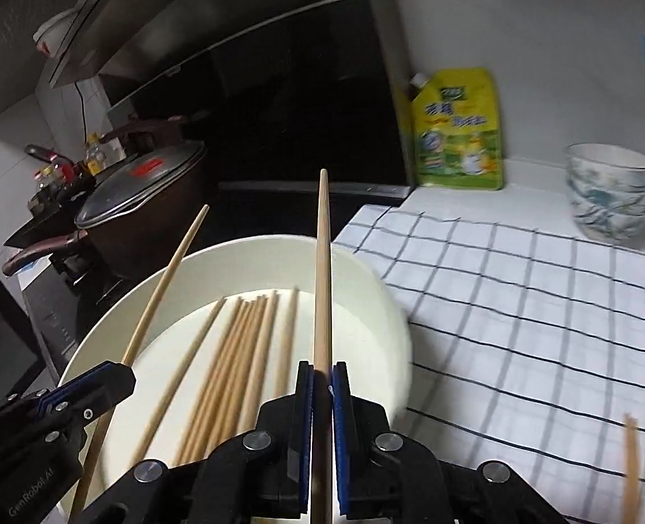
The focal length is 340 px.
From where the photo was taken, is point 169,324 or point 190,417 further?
point 169,324

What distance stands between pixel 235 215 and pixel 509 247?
440 mm

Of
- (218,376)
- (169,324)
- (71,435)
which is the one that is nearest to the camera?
(71,435)

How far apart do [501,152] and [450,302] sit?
0.912ft

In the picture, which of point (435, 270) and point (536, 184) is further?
point (536, 184)

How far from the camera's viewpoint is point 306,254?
0.297 m

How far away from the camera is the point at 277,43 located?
1.428ft

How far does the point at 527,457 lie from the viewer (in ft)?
0.558

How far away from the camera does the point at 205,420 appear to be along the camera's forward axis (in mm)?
225

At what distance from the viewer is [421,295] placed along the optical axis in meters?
0.315

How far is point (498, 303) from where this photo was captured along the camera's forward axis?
11.10 inches

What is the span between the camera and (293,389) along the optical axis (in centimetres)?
23.7

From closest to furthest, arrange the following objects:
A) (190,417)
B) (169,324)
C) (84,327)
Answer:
(190,417) → (169,324) → (84,327)

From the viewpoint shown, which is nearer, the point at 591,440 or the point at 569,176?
the point at 591,440

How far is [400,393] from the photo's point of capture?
6.19 inches

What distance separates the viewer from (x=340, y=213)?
0.492 metres

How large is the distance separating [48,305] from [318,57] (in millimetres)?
700

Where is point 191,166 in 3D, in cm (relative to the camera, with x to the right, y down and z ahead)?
(-14.3, -10.7, 34.9)

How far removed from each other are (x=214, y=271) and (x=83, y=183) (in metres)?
0.370

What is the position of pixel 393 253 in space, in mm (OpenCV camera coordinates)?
(78, -10, 373)

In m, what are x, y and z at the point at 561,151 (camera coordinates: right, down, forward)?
(0.328, -0.161, 0.373)

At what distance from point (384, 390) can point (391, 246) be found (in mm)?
196

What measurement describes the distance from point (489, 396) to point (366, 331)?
109 mm
